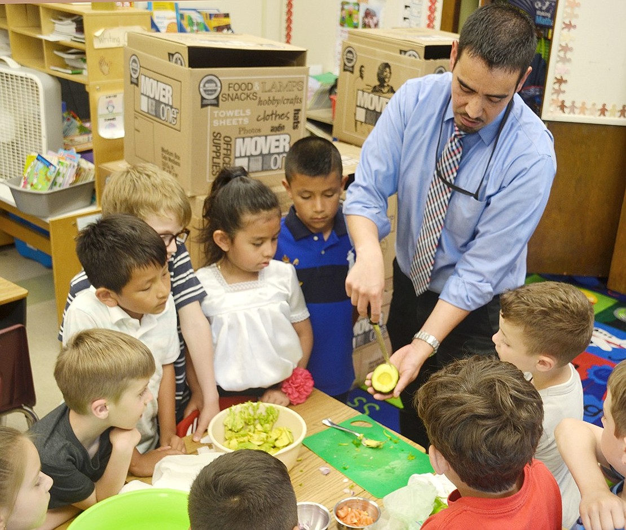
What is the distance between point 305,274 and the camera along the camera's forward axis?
237 centimetres

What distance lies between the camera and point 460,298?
6.38 feet

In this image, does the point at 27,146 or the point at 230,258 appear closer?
the point at 230,258

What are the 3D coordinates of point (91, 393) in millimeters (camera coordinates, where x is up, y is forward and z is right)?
(-280, 1512, -483)

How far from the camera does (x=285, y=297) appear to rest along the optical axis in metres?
2.13

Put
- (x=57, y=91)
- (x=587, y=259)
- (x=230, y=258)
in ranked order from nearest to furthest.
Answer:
(x=230, y=258), (x=57, y=91), (x=587, y=259)

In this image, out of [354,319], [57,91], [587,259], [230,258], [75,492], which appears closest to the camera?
[75,492]

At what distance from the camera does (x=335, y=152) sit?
237cm

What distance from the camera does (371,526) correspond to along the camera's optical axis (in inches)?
57.7

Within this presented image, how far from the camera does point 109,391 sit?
152cm

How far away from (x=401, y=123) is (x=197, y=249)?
38.3 inches

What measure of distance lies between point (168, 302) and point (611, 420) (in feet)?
3.78

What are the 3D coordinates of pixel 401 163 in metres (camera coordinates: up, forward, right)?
(0.32, 2.18, 0.28)

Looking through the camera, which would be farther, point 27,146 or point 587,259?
point 587,259

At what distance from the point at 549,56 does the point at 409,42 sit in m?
1.93

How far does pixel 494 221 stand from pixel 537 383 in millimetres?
482

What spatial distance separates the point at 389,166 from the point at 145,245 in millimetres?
829

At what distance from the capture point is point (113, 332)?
5.22 feet

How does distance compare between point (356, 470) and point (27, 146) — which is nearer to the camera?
point (356, 470)

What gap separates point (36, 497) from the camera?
4.20 ft

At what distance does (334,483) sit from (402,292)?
35.1 inches

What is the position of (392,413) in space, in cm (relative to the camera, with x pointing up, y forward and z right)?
(-70, 325, 37)

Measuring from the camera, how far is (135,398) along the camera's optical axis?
1.56m
